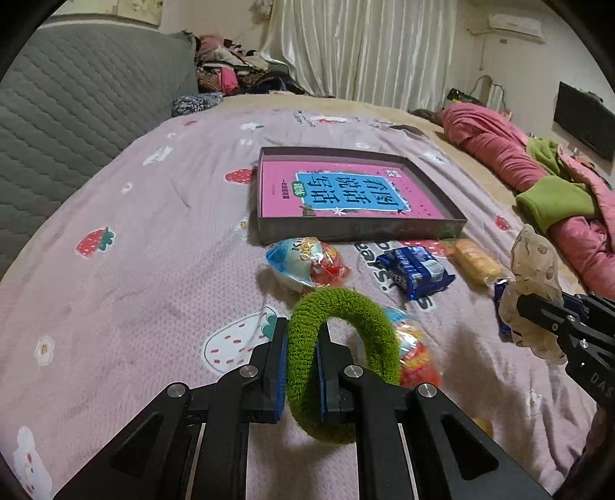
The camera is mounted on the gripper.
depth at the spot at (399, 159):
44.1 cm
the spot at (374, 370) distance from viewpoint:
11.8 cm
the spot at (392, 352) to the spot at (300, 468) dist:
9.5 cm
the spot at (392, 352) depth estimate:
11.7 cm
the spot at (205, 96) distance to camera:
95.3 cm
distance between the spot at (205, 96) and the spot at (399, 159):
111.1 cm
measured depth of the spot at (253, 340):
17.4 cm
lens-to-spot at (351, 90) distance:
207.3 cm
